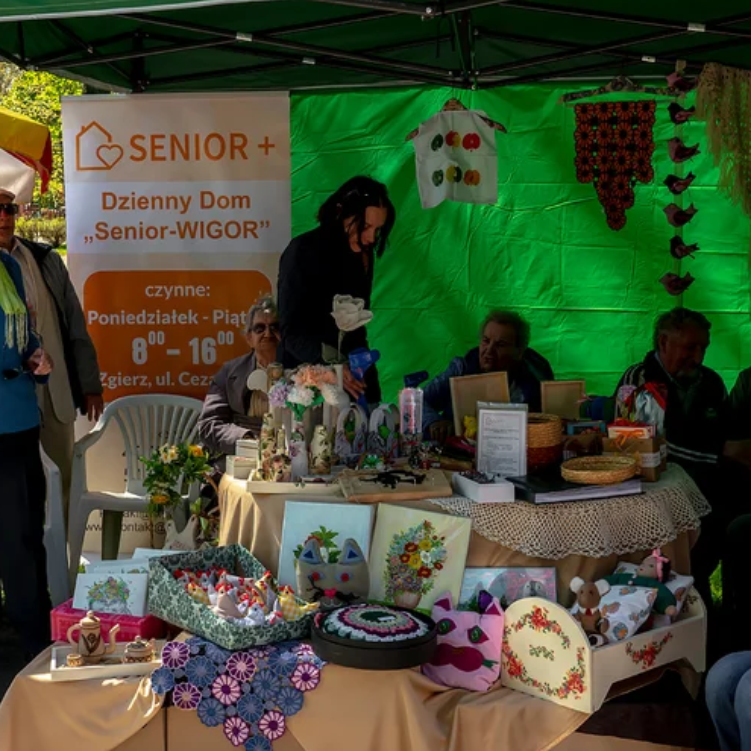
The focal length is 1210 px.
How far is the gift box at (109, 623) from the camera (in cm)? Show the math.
Edge pixels: (50, 627), (170, 628)
Physical size ≈ 35.1 cm
Size in the image = √((170 - 50)² + (628 - 627)²) = 120 px
Depth = focal length · physical size / size in the image = 1210 · 35.1 / 120 = 353.9 cm
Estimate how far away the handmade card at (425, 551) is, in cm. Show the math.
Edge pixels: (426, 509), (408, 608)
Physical size ≈ 27.7 cm
Size in the image = √((426 - 408)² + (608 - 509)²) = 101 px
Depth = focal length · physical size / size in the image = 1210 · 27.7 / 101 = 331.9 cm
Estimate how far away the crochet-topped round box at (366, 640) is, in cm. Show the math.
Edge pixels: (311, 636), (437, 636)
Physical size ≈ 32.5 cm
Size in the image = 437 - 311 = 126 px
Depth = focal length · physical size / size in the image = 1210 · 32.5 / 126 = 312.1 cm
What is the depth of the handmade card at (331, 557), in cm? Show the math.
Edge pixels: (310, 501), (311, 598)
Physical size ≈ 27.5 cm
Size in the image = √((311 - 310)² + (598 - 501)²) = 97 px
Depth = focal length · physical size / size in the image = 1210 · 27.5 / 97 = 343.0 cm
